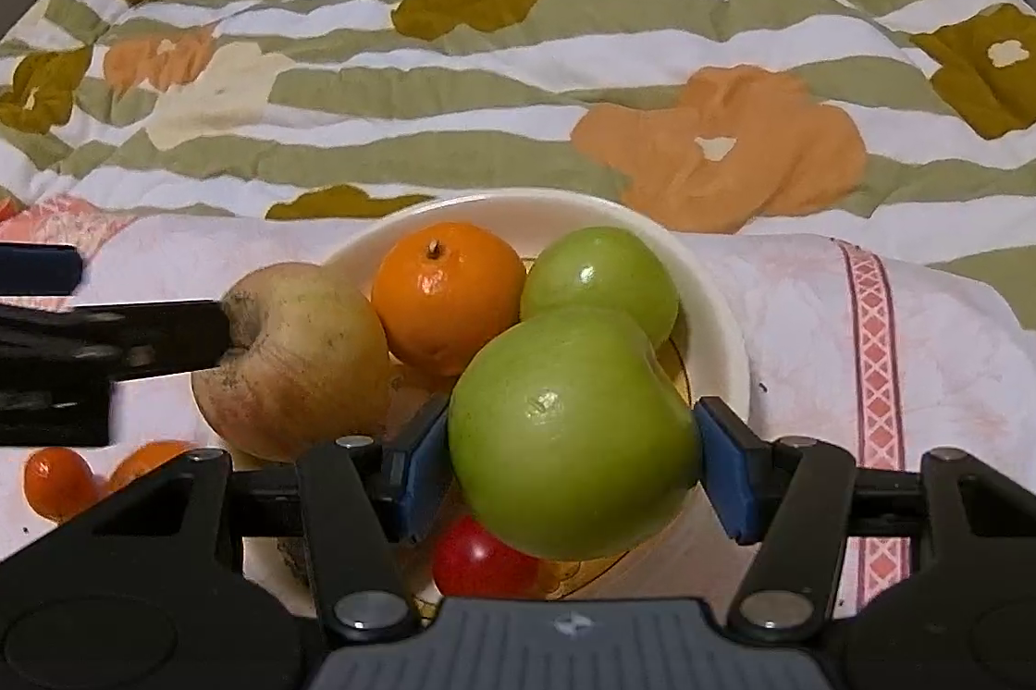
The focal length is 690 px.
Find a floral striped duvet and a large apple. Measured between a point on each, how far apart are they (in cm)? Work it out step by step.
Floral striped duvet: at (809, 59), depth ≈ 67.7 cm
Large apple: at (573, 443), depth ≈ 11.1 cm
Offset across the image ≈ 34.1 cm
Depth offset = 67.7 - 11.1 = 56.6 cm
Distance = sqrt(offset across the image^2 + depth offset^2) = sqrt(34.1^2 + 56.6^2) = 66.1 cm
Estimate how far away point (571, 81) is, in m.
0.751
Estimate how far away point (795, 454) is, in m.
0.097
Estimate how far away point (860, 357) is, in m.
0.251
